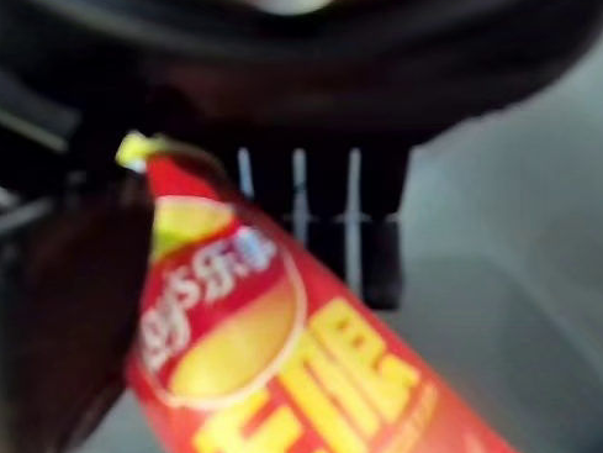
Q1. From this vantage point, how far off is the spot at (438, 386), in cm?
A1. 7.8

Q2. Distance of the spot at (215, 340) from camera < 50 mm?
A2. no

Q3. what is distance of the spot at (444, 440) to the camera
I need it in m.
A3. 0.073

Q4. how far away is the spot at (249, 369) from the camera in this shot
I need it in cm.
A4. 7.6

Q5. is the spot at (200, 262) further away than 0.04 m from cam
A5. yes

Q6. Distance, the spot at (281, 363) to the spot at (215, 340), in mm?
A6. 15

